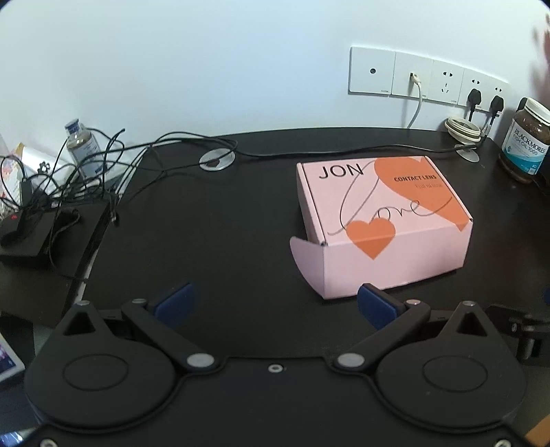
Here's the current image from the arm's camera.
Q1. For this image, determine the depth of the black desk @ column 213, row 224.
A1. ~31.0 cm

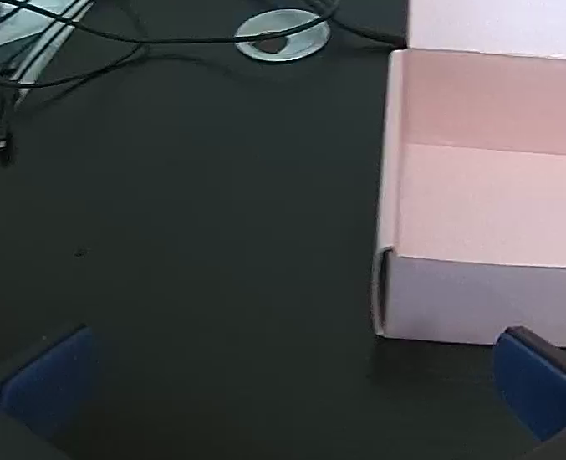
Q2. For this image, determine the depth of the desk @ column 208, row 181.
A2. ~31.0 cm

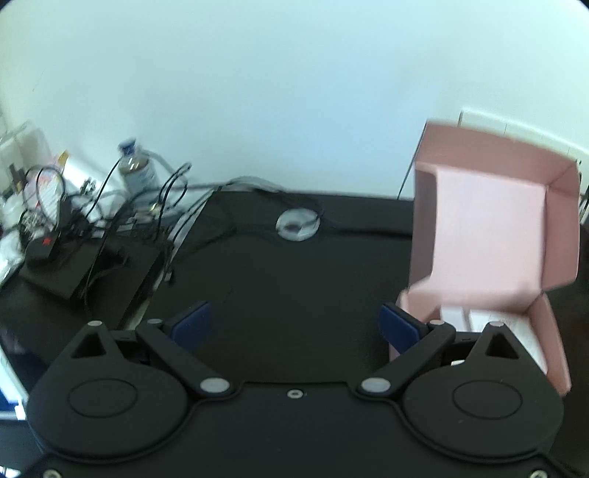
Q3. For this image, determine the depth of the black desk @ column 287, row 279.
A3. ~31.6 cm

